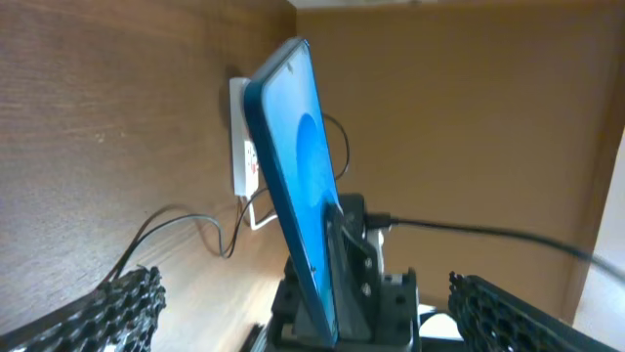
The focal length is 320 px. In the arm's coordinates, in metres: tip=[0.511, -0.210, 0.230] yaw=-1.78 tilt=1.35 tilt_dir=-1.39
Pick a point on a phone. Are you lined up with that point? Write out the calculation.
Phone: pixel (295, 176)
Spot straight below the gripper: left of the picture
Offset right in the picture ≈ 0.026 m
Offset up in the picture ≈ 0.031 m
Picture right, in the arm's axes = (cos(yaw), sin(yaw)) = (cos(-1.78), sin(-1.78)) = (-0.208, -0.978)
Picture up, in the arm's axes = (-sin(yaw), cos(yaw)) = (0.978, -0.208)
Move = offset right × picture right + offset up × picture up = 0.026 × (-0.208, -0.978) + 0.031 × (0.978, -0.208) = (0.025, -0.032) m
New position = tip + move = (0.511, -0.210) + (0.025, -0.032) = (0.536, -0.242) m
Distance to move = √(0.025² + (-0.032)²) = 0.041 m
Lined up (within 0.02 m)? 0.041 ≥ 0.02, so no
